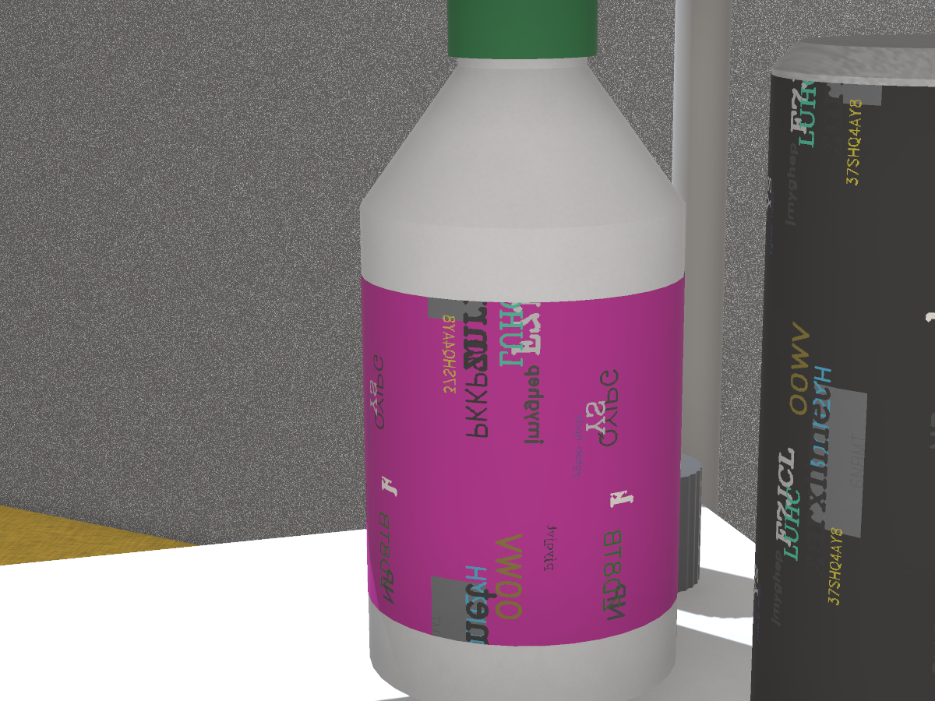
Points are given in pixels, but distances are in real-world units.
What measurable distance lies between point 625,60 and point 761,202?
33.0 centimetres

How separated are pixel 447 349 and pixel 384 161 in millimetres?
2767

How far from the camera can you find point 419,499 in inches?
13.07

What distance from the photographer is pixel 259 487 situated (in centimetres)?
336.2

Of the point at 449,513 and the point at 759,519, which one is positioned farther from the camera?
the point at 449,513

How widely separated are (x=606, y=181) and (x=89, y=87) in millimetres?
3185

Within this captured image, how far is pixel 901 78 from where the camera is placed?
0.234 m

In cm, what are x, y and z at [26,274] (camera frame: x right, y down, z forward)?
(-93.3, -16.1, 355.7)

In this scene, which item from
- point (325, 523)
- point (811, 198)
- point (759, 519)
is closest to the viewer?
point (811, 198)

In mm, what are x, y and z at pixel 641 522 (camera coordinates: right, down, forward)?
(35, 34, 335)

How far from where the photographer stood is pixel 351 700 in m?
0.342

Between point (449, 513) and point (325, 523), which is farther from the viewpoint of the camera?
point (325, 523)

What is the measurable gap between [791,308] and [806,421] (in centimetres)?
1.7

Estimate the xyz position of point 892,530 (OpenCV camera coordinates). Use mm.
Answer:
(62, 27, 247)

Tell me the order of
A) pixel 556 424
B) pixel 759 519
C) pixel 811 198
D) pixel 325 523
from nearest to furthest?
pixel 811 198 → pixel 759 519 → pixel 556 424 → pixel 325 523

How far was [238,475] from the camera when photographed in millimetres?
3383

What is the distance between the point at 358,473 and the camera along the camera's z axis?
323.3 centimetres

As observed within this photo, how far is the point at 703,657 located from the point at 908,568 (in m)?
0.120

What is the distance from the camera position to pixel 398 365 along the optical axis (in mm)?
330

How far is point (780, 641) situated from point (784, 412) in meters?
0.037

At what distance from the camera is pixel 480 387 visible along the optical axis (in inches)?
12.60

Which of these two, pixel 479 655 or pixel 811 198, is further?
pixel 479 655

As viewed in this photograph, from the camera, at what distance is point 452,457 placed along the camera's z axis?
32.5cm
